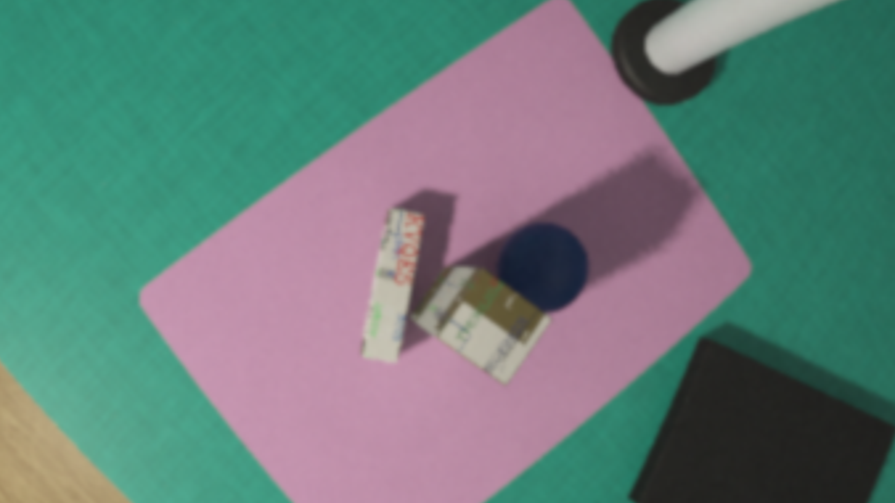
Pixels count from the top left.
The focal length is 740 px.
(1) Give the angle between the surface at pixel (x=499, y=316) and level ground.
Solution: Approx. 0°
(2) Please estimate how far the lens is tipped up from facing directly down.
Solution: Approx. 9°
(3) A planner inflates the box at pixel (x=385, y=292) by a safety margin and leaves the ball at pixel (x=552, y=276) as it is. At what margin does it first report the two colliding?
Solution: Approx. 6 centimetres
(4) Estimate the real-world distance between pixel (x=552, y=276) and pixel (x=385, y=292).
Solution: Approx. 12 centimetres
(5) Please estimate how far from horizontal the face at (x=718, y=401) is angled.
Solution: Approx. 0°
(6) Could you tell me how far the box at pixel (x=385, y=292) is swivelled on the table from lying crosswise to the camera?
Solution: Approx. 79°
